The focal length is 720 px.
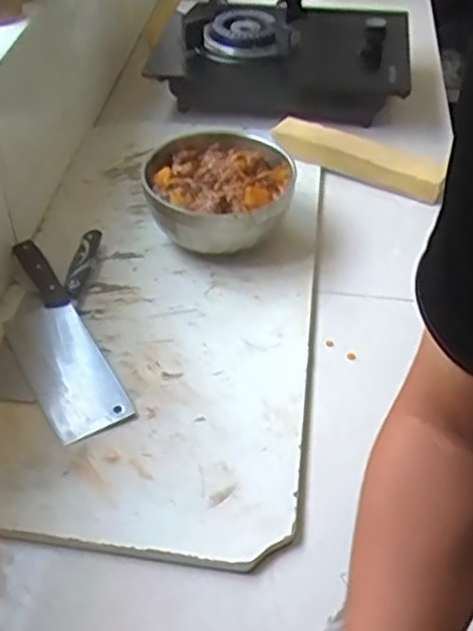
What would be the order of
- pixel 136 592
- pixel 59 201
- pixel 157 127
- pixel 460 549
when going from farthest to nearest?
pixel 157 127, pixel 59 201, pixel 136 592, pixel 460 549

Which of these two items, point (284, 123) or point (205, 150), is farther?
point (284, 123)

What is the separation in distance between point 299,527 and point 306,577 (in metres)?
0.047

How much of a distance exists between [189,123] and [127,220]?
0.964ft

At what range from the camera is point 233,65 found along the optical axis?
128.7 centimetres

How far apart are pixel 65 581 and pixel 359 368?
407 millimetres

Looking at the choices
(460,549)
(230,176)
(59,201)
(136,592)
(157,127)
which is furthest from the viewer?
(157,127)

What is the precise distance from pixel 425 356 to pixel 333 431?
0.336 meters

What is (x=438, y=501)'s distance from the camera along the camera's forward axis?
0.426 metres

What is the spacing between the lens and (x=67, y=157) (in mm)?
1123

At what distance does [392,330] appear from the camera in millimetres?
886

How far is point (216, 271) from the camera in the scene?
956 millimetres

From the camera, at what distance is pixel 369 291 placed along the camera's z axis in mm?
934

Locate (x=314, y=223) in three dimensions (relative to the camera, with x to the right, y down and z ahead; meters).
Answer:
(0.113, -0.134, 1.075)

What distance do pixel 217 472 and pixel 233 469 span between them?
0.053 ft

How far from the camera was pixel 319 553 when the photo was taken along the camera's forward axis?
66.1 cm

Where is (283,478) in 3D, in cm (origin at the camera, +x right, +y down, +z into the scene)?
(4.7, 16.3, 71.6)

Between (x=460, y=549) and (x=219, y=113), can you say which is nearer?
(x=460, y=549)

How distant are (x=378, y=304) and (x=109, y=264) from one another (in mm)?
355

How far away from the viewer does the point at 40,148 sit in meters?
1.084

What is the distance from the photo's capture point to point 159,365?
83.0 cm

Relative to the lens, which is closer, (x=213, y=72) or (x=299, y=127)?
(x=299, y=127)

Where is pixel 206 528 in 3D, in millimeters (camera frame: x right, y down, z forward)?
(-28, 201, 666)
